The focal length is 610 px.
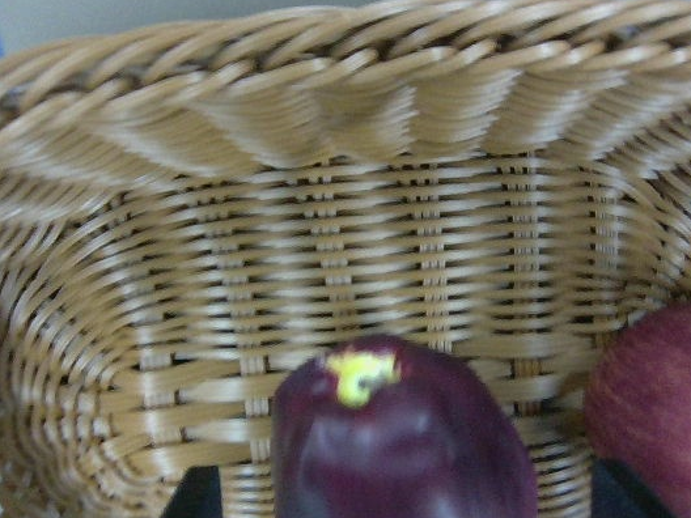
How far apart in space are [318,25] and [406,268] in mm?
97

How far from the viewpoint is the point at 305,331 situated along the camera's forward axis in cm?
20.8

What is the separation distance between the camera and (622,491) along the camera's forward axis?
0.415 feet

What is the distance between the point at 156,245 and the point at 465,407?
0.364 feet

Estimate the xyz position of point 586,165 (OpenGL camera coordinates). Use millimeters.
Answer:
(79, 31, -198)

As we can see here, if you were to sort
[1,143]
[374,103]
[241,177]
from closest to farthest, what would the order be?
[1,143], [374,103], [241,177]

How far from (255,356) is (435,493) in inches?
3.41

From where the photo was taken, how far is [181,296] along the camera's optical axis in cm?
20.5

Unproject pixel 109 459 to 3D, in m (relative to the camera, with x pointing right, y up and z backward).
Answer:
(-0.085, -0.072, -0.220)

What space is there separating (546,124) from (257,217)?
0.093 m

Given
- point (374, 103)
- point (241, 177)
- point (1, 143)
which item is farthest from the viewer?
point (241, 177)

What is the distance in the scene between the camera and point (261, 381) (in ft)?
0.693

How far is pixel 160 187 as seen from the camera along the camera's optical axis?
19.4 centimetres

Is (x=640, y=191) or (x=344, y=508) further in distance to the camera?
(x=640, y=191)

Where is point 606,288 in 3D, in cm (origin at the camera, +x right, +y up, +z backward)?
(9.0, -1.0, -20.9)

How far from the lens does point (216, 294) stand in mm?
203

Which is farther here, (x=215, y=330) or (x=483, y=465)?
(x=215, y=330)

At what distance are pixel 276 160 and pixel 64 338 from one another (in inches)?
3.76

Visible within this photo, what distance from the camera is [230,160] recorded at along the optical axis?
184mm

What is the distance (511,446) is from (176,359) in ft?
0.379

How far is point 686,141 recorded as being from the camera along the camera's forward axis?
0.573ft

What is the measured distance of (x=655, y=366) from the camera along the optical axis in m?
0.175
